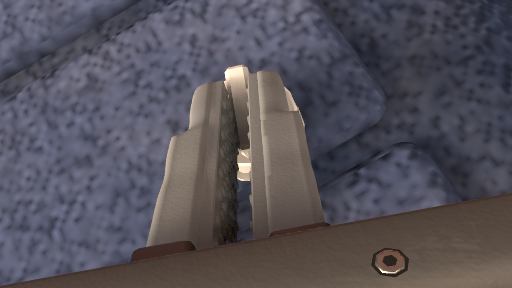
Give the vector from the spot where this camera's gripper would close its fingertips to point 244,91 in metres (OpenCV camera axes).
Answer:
(0.001, -0.003, -0.004)

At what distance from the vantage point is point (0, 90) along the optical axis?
8.38 inches

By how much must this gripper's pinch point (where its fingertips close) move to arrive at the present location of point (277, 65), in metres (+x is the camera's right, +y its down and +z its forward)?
(0.014, -0.018, 0.033)

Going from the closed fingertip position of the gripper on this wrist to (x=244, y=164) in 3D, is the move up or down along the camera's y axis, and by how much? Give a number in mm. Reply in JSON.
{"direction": "down", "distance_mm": 22}

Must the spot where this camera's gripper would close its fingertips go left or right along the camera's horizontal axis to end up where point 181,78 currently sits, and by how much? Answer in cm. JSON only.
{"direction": "left", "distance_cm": 2.7}

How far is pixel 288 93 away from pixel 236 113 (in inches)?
0.97

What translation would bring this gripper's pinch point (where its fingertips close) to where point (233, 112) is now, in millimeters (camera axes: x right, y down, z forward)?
(-3, 4, -4)

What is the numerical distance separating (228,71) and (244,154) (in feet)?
0.094

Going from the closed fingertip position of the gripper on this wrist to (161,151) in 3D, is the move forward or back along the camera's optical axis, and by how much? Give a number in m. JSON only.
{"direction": "forward", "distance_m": 0.030}

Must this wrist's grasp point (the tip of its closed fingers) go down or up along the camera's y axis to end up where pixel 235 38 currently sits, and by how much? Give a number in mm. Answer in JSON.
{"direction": "up", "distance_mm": 31}

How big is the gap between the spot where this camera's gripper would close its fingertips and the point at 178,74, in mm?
50

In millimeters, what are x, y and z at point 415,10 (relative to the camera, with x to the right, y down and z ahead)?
(69, -58, 191)

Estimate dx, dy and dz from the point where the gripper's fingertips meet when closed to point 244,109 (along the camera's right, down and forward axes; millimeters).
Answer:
(1, 3, -5)

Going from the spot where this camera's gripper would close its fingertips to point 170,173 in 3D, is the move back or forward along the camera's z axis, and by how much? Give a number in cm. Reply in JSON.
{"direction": "back", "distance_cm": 4.3}

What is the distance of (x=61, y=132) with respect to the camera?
192 millimetres

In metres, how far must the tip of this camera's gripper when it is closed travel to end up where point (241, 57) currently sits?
0.042

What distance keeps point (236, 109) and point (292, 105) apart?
0.023m

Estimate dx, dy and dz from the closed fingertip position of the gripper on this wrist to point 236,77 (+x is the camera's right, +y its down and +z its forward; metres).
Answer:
(-0.002, -0.008, -0.002)

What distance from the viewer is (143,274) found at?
6.7cm

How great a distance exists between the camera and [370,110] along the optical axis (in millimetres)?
176
